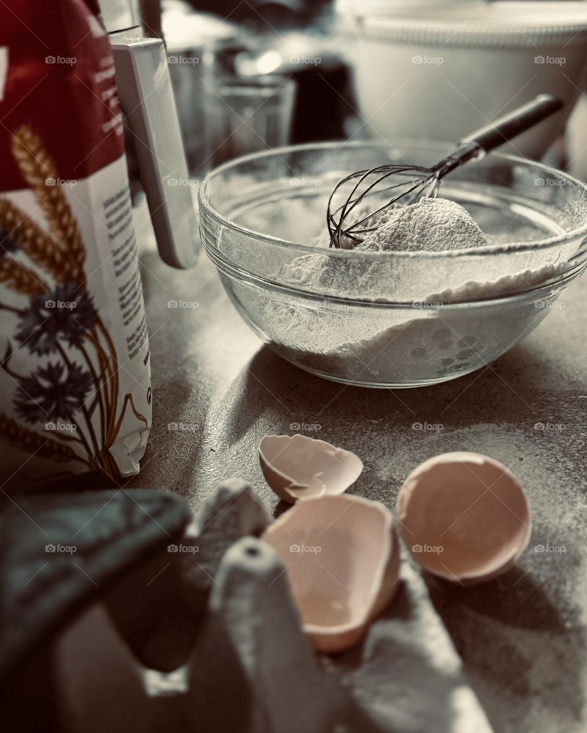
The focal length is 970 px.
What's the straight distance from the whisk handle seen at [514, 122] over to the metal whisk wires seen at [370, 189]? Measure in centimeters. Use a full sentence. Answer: Going straight from the whisk handle seen at [514, 122] to the metal whisk wires seen at [370, 189] covers 10.6 cm.
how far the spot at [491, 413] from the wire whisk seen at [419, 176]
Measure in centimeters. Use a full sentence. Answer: The real-world distance between the spot at [491, 413] and the wire whisk seen at [419, 176] is approximately 20.1 cm.
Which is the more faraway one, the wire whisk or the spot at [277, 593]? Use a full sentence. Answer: Comparing how far the wire whisk and the spot at [277, 593] are from the camera, the farther is the wire whisk.
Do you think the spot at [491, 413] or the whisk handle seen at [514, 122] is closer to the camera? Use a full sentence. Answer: From the camera's viewpoint, the closer of the spot at [491, 413] and the whisk handle seen at [514, 122] is the spot at [491, 413].
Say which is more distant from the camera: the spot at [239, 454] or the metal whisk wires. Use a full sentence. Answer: From the camera's viewpoint, the farther of the spot at [239, 454] and the metal whisk wires is the metal whisk wires.
